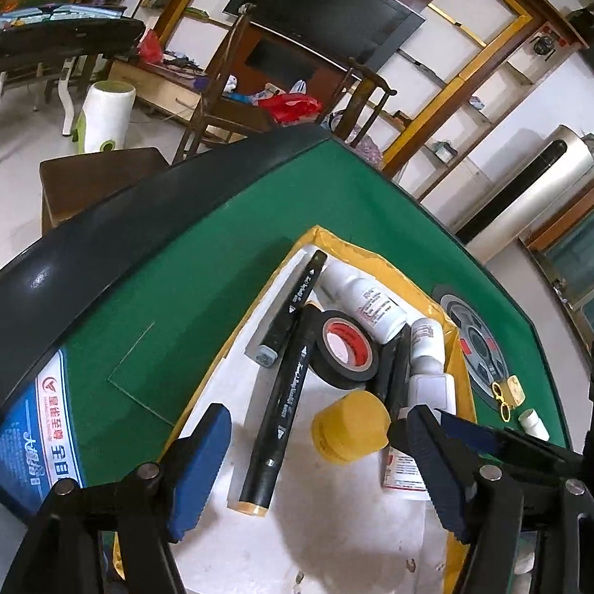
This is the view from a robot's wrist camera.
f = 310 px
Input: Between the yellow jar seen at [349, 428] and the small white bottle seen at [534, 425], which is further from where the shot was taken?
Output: The small white bottle.
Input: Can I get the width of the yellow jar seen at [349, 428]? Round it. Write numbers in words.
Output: Five centimetres.
